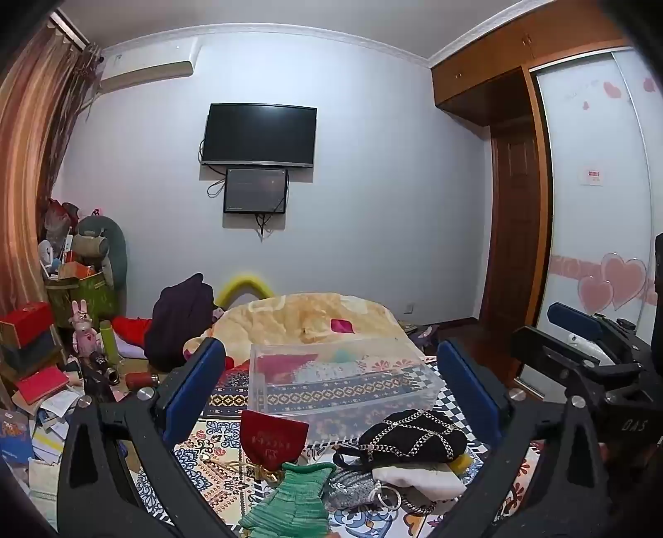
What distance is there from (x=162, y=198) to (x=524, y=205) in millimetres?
2769

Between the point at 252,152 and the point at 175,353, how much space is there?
1.232 m

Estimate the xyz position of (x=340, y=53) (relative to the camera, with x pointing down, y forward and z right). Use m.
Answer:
(-1.695, 1.489, 0.066)

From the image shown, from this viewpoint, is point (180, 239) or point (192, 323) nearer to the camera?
point (192, 323)

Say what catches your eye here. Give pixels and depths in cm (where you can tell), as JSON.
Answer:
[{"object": "beige blanket", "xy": [315, 317], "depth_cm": 91.8}, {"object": "white cloth", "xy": [419, 476], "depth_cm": 17.6}, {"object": "clear plastic box", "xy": [344, 383]}, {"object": "ring", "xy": [398, 505]}, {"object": "wardrobe", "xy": [597, 206]}, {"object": "dark garment", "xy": [180, 317], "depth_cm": 79.5}]

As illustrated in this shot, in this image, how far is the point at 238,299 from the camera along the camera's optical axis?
1608 millimetres

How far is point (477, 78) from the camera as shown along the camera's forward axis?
4.078ft

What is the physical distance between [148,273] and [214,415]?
155.8 centimetres

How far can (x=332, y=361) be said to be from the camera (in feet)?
1.392

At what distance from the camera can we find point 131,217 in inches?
51.53

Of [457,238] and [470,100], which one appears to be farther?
[457,238]

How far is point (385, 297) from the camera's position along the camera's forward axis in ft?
6.383

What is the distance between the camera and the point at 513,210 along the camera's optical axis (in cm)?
179.5

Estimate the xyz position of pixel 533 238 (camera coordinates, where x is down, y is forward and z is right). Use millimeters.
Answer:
(-236, 1595, 1641)

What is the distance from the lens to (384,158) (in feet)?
5.711

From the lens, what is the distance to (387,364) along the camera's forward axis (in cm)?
45.0

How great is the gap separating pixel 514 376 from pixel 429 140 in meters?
1.872

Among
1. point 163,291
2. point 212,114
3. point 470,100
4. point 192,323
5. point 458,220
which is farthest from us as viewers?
point 458,220
